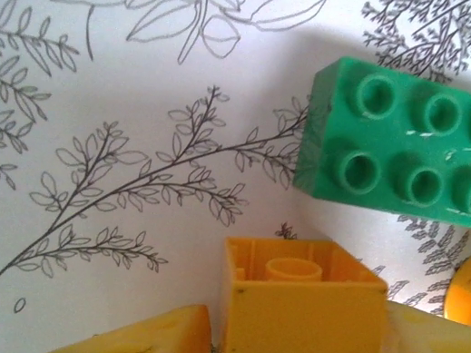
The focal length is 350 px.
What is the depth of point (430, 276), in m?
0.110
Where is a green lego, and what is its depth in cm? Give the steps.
Position in the image: (398, 142)
Endpoints: (421, 216), (448, 87)
Size in the image = √((448 - 421)² + (216 - 87)²) = 132 px
Real size ≈ 3.0 cm
Depth = focal length × real size / size in the image = 350 × 3.0 / 132 = 8.0 cm
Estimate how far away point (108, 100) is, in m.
0.084
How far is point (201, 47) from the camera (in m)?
0.087
